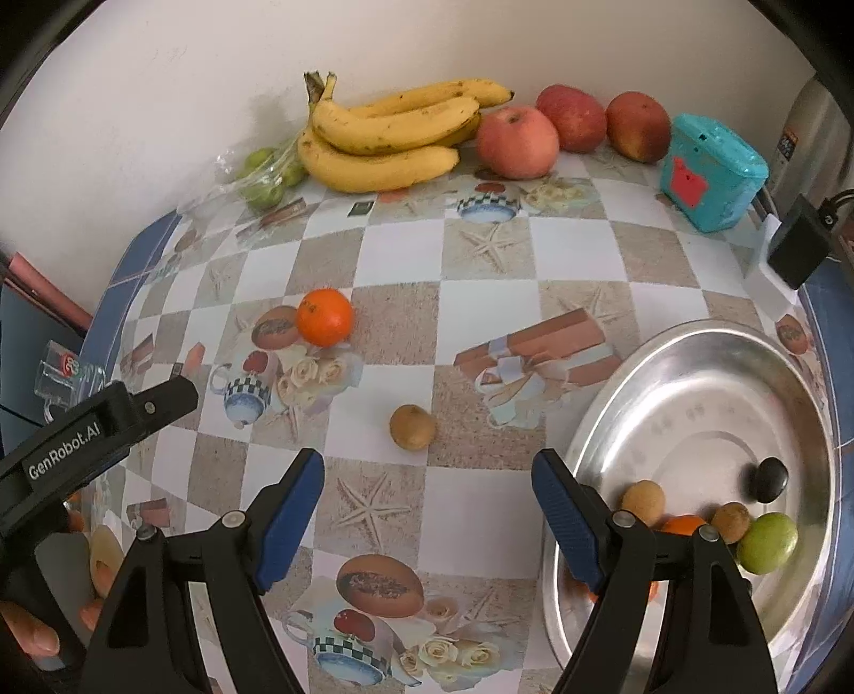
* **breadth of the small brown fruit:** 26 millimeters
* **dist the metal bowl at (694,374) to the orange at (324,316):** 239 millimeters
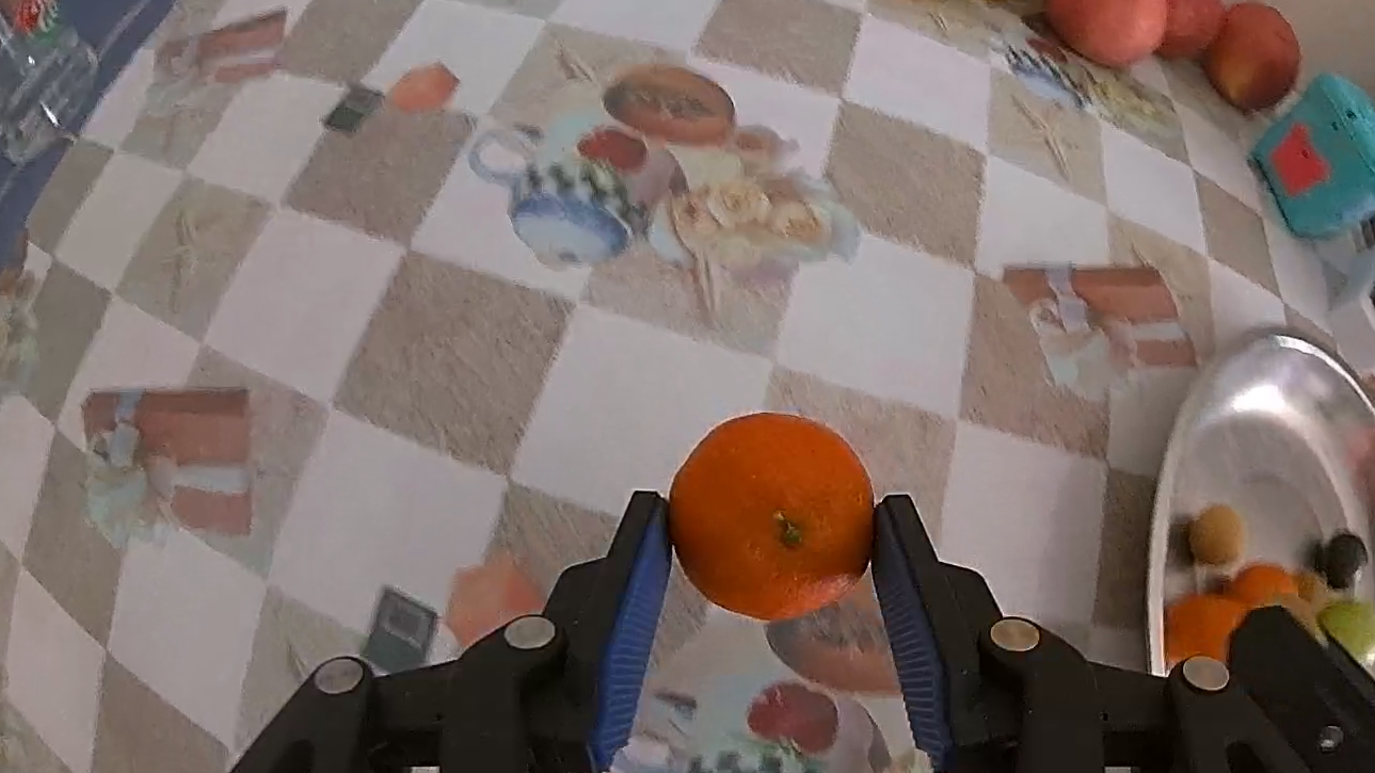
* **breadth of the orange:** 36 millimeters
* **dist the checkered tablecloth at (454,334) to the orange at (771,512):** 138 millimeters
